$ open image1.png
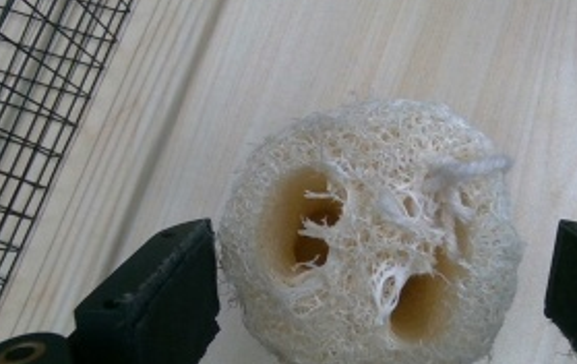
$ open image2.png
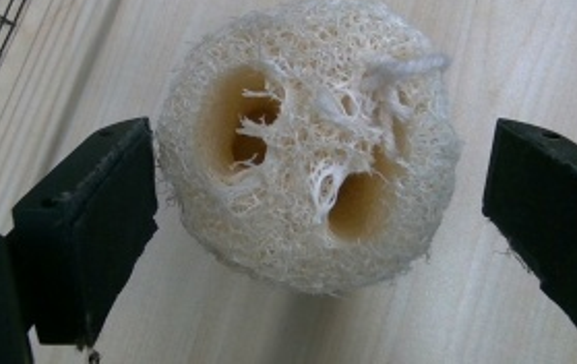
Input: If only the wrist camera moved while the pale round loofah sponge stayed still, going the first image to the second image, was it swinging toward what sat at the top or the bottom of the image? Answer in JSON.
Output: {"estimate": "the bottom"}
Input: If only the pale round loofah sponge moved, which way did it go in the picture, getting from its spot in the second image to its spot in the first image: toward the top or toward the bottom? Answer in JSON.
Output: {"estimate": "toward the bottom"}
